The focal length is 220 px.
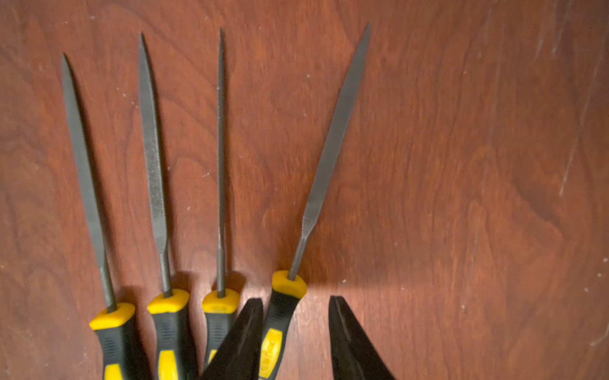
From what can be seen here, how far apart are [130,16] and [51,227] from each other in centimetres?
10.3

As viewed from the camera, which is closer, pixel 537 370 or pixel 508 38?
pixel 508 38

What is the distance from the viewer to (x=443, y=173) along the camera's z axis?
0.360 feet

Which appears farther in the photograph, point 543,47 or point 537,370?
point 537,370

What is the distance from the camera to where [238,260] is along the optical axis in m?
0.113

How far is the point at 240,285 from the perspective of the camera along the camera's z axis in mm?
114

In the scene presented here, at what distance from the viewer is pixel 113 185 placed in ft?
0.351

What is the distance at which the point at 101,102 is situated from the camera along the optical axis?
10.2 cm

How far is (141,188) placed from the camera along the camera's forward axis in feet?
0.353

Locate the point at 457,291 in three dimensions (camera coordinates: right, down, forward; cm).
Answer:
(7.9, 4.9, 11.7)

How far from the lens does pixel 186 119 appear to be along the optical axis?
10.4 cm

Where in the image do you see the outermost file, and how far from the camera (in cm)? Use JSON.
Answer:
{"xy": [334, 144], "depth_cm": 10.5}

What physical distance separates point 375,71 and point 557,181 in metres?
0.104

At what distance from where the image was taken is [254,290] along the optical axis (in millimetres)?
115

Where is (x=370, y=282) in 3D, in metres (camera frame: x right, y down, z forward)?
(0.034, 0.044, 0.116)

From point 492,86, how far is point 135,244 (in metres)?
0.188

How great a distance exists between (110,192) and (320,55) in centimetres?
11.9
